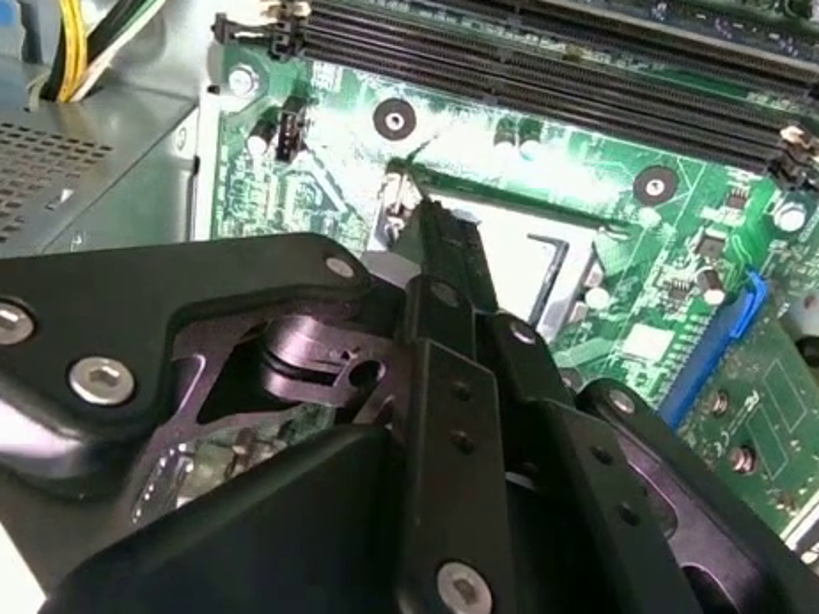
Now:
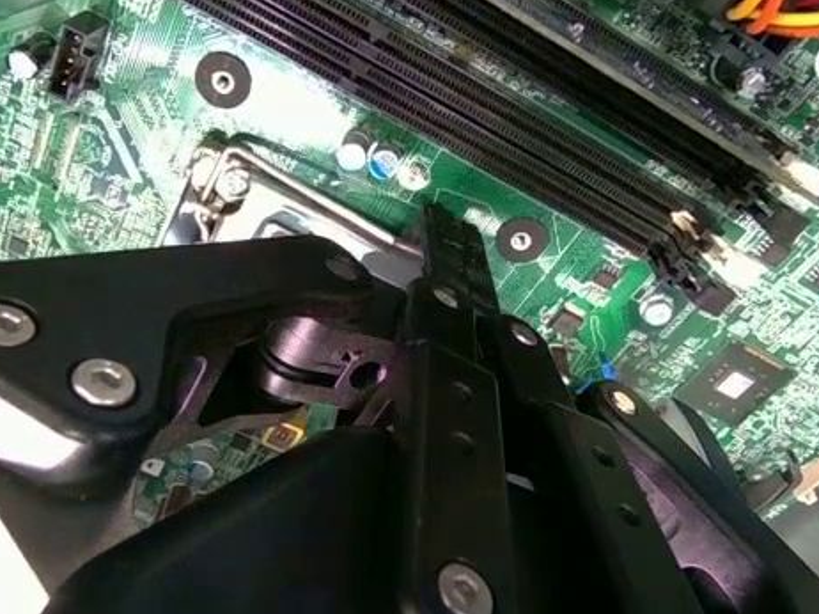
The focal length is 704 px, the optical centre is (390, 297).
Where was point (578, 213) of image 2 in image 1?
[698, 152]
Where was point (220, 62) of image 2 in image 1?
[390, 107]
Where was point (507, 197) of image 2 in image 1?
[635, 154]
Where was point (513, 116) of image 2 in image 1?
[624, 88]
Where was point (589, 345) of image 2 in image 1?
[736, 261]
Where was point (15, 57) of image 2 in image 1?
[252, 142]
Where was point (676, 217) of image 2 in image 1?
[785, 134]
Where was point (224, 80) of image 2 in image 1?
[395, 120]
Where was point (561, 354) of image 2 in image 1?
[712, 274]
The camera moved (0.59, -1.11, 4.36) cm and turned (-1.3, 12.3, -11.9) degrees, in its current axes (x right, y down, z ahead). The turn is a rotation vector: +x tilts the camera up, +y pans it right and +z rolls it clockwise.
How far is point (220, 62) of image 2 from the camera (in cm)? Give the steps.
Match in image 1: (390, 107)
Lens distortion: small
Corrected for the turn = (390, 107) rotated by (1.3, -12.3, 11.9) degrees = (280, 75)
Shift in x = 280 - 220 = 60 px
Pixels from centre = 280 - 390 = -110 px
Depth = (focal length × move right - pixels from centre × move ahead) / shift = (704 × 0.59 - (-110) × 4.36) / 60 = (415.36 - (-479.6)) / 60 = 894.96 / 60 = 14.9 cm
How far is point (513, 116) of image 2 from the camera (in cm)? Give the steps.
Match in image 1: (624, 88)
Lens distortion: small
Corrected for the turn = (624, 88) rotated by (1.3, -12.3, 11.9) degrees = (504, 117)
Shift in x = 504 - 513 = -9 px, too small to triangulate
Estimated depth ≈ 14.5 cm
